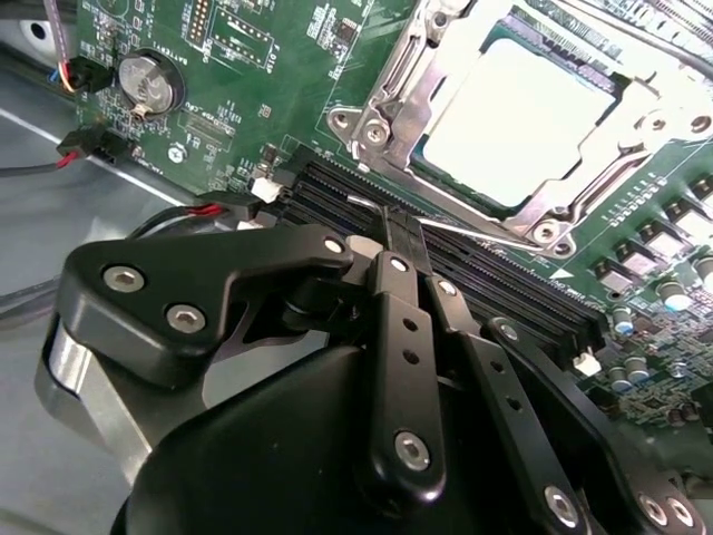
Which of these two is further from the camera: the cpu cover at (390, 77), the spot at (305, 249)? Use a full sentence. Of the cpu cover at (390, 77) and the spot at (305, 249), the one farther from the camera is the cpu cover at (390, 77).
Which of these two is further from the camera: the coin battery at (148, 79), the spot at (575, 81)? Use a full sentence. Of the coin battery at (148, 79) and the spot at (575, 81), the one farther from the camera is the coin battery at (148, 79).
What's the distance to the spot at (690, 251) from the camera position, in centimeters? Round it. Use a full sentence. The spot at (690, 251) sits 15 cm from the camera.
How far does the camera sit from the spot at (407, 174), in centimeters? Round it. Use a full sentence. The spot at (407, 174) appears at a camera distance of 15 cm.
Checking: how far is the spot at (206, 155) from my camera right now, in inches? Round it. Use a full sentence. In camera coordinates, the spot at (206, 155) has a depth of 7 in.
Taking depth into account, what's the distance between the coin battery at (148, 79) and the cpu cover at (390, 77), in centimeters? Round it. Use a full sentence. The segment joining the coin battery at (148, 79) and the cpu cover at (390, 77) has a length of 8 cm.
